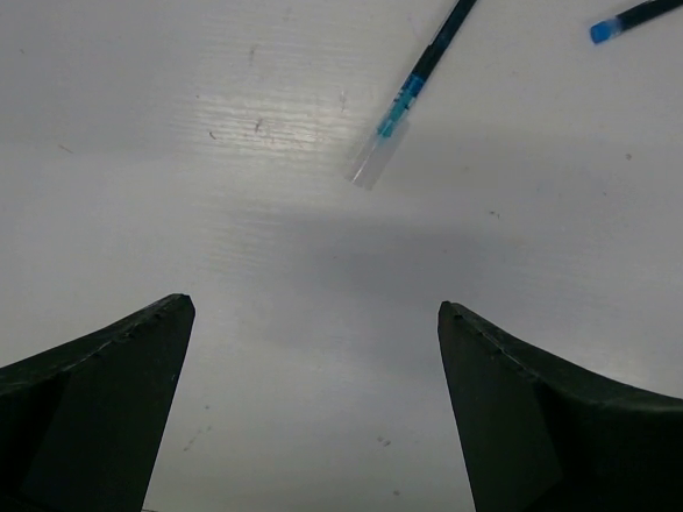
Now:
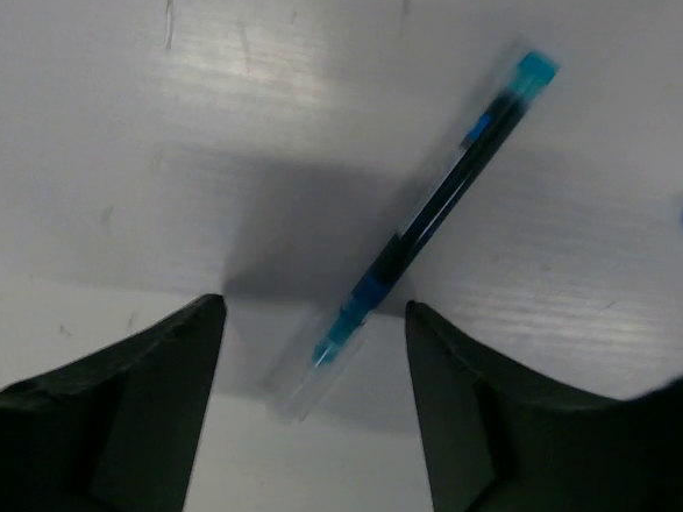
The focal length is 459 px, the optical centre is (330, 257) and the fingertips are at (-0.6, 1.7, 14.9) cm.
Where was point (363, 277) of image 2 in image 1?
[408, 76]
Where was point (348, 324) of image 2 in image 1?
[399, 107]
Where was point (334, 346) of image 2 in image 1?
[392, 122]
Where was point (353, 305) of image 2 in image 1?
[402, 95]
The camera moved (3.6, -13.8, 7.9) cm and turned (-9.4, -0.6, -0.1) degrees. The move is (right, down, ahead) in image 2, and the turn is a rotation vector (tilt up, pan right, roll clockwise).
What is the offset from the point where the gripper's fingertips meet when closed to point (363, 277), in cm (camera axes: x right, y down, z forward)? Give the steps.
Same point in image 1: (408, 76)
Lens distortion: small
Corrected for the turn = (408, 76) rotated by (9.4, 0.6, 0.1) degrees = (420, -18)
Shift in y = -18 - 277 = -295 px
Pixels from centre = -18 - 257 = -275 px
Depth = (focal length * move down - pixels from centre * move ahead) / shift = (459 * (-13.8) - (-275) * 7.9) / (-295) = (-6334.2 - (-2172.5)) / (-295) = -4161.7 / (-295) = 14.1 cm
Right of the camera = (x - centre x) * depth / focal length = (363 - 330) * 14.1 / 459 = 1.0 cm
Down from the camera = (y - centre y) * depth / focal length = (277 - 257) * 14.1 / 459 = 0.6 cm
From the fingertips = (right, down, depth) - fingertips = (1.0, 0.6, 14.1) - (-0.6, 1.7, 14.9) = (1.6, -1.1, -0.8) cm
Would the fingertips close on that exact spot? maybe
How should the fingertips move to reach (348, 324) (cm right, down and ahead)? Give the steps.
Same point in image 1: (399, 107)
Lens distortion: small
Corrected for the turn = (399, 107) rotated by (9.4, 0.6, 0.1) degrees = (409, 18)
Shift in y = 18 - 324 = -306 px
Pixels from centre = 18 - 257 = -239 px
Depth = (focal length * move down - pixels from centre * move ahead) / shift = (459 * (-13.8) - (-239) * 7.9) / (-306) = (-6334.2 - (-1888.1)) / (-306) = -4446.1 / (-306) = 14.5 cm
Right of the camera = (x - centre x) * depth / focal length = (348 - 330) * 14.5 / 459 = 0.6 cm
Down from the camera = (y - centre y) * depth / focal length = (324 - 257) * 14.5 / 459 = 2.1 cm
From the fingertips = (right, down, depth) - fingertips = (0.6, 2.1, 14.5) - (-0.6, 1.7, 14.9) = (1.2, 0.4, -0.4) cm
Would the fingertips close on that exact spot? yes
